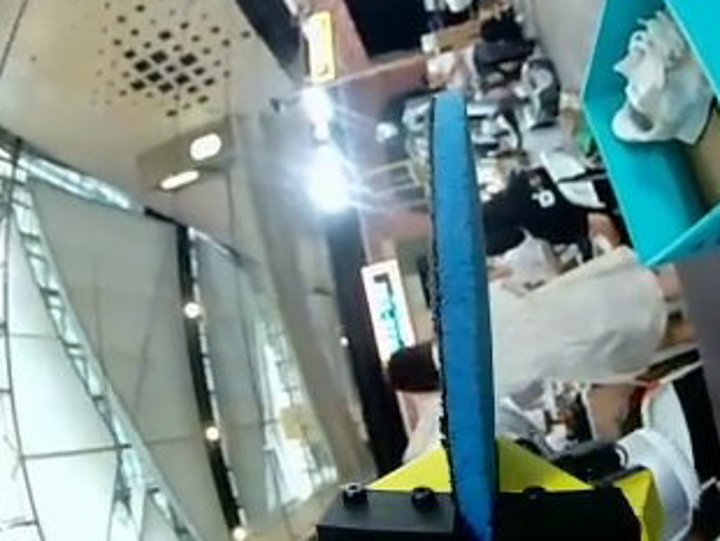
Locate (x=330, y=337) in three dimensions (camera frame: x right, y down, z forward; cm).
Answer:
(-48.5, 107.2, 785.0)

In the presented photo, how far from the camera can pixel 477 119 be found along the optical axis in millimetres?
4395

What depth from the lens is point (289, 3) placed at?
6.761 m

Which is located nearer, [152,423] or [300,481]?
[152,423]

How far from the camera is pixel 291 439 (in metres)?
6.807

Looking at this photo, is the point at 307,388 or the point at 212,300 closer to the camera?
the point at 212,300

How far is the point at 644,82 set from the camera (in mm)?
495

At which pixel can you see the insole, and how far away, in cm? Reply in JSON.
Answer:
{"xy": [454, 316], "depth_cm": 8.8}

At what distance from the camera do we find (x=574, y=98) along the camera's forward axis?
2999 mm

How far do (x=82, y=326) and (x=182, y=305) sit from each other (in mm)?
1612

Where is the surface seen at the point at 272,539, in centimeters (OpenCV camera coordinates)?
(-133.9, 350.8, 575.5)

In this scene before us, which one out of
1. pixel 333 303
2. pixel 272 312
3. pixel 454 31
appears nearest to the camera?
pixel 454 31

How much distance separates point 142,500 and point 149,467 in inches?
15.42

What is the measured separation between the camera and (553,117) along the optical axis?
13.021 feet

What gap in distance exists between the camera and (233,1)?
651.1cm

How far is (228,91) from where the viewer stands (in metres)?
7.113

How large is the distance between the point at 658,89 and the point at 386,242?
7.014m

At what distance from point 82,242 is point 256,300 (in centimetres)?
276.1
